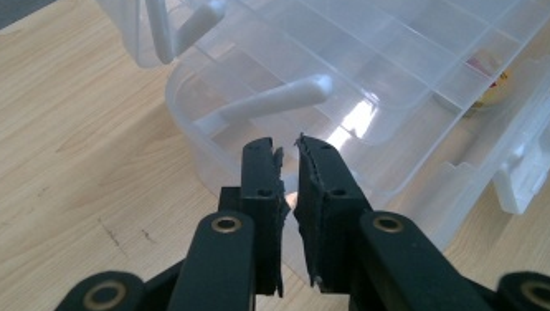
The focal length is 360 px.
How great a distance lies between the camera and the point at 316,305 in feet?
0.867

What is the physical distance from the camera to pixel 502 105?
1.103 ft

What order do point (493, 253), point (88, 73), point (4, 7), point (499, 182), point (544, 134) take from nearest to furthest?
point (499, 182)
point (544, 134)
point (493, 253)
point (88, 73)
point (4, 7)

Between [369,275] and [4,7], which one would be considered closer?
[369,275]

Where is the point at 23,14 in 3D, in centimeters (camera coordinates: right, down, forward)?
(-89.3, -50.2, 119.4)

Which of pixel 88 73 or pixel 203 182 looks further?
pixel 88 73

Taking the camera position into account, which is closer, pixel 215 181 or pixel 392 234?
pixel 392 234

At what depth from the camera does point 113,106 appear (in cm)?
33.3

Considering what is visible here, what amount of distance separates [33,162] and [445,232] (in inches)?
12.54

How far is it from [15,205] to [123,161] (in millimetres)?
91

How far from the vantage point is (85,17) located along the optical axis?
0.388 meters

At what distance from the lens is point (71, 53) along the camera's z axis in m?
0.361

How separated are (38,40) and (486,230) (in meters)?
0.470

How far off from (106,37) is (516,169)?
15.50 inches

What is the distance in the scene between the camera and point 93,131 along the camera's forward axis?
318 millimetres

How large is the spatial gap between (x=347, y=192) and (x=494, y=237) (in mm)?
278

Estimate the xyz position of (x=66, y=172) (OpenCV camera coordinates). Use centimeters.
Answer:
(-17.9, 1.5, 29.6)

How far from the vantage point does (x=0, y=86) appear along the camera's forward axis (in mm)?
333

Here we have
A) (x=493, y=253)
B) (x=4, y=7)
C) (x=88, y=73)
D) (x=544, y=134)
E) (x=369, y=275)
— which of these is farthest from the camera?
(x=4, y=7)

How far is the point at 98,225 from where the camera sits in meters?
0.277

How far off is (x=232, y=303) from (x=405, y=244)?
1.35 inches

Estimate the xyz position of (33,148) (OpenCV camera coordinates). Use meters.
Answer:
(-0.216, -0.007, 0.304)

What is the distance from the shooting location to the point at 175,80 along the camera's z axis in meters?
0.230
